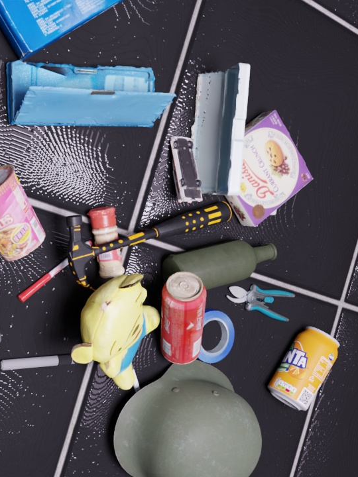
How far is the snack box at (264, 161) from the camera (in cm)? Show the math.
Endpoints: (246, 125), (288, 200)
Real span ~ 14.7 cm
Span in pixels = sqrt((288 - 246)**2 + (200 - 125)**2) = 86 px
Focal length ~ 610 px
Distance from the camera = focal length * real span / span in pixels = 610 * 14.7 / 86 = 104.3 cm
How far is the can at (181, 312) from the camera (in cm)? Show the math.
Endpoints: (185, 271), (181, 364)
Real span ~ 14.7 cm
Span in pixels = sqrt((185 - 181)**2 + (364 - 271)**2) = 93 px
Distance from the camera = focal length * real span / span in pixels = 610 * 14.7 / 93 = 96.4 cm
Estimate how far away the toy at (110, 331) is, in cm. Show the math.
Endpoints: (142, 274), (106, 375)
Real span ~ 15.9 cm
Span in pixels = sqrt((142 - 106)**2 + (375 - 274)**2) = 107 px
Distance from the camera = focal length * real span / span in pixels = 610 * 15.9 / 107 = 90.6 cm
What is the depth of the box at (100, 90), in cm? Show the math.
Endpoints: (7, 93), (174, 95)
Real span ~ 24.0 cm
Span in pixels = sqrt((174 - 7)**2 + (95 - 93)**2) = 167 px
Distance from the camera = focal length * real span / span in pixels = 610 * 24.0 / 167 = 87.7 cm
